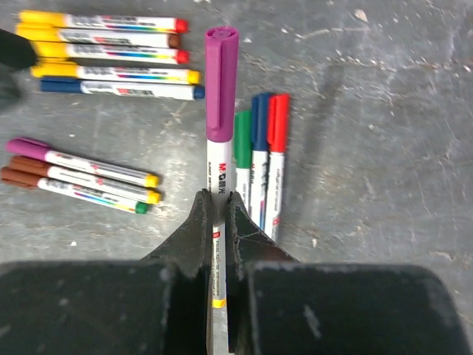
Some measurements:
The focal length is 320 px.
| object length the purple cap at <222, 40> | 4.2 centimeters |
| width (the purple cap at <222, 40>) | 1.1 centimeters |
| distance between the yellow cap at <55, 20> and the purple cap at <222, 40> | 20.8 centimeters |
| closer to camera (the red cap at <278, 105> vs the purple cap at <222, 40>) | the purple cap |
